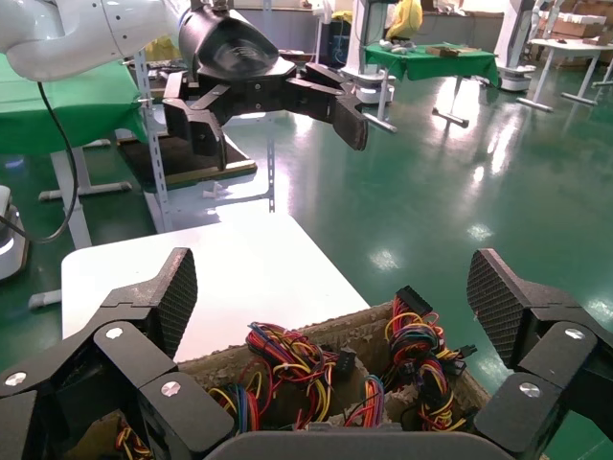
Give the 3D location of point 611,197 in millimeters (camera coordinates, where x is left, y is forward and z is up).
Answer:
(-1874, 2555, 197)

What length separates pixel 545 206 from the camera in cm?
244.2

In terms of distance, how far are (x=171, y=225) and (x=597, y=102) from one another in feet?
14.06

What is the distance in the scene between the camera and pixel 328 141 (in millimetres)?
3146

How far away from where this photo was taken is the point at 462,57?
2.81 m

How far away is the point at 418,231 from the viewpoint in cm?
219.3

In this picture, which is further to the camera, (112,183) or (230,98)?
(112,183)

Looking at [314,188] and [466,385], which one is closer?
[466,385]

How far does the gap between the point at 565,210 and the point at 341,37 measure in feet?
8.36

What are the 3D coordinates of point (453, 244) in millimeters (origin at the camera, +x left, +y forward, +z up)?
(-741, 2110, -76)

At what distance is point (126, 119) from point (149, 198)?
1019 millimetres

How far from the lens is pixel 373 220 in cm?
226.0

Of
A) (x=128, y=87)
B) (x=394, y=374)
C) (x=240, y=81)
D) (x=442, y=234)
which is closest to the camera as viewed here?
(x=240, y=81)

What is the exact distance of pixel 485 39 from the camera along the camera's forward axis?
4730 mm

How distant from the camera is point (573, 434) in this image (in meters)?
1.28

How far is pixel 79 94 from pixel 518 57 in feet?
12.43

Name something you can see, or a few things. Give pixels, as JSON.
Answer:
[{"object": "wire bundles", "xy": [287, 358]}]

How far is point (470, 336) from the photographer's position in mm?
1632
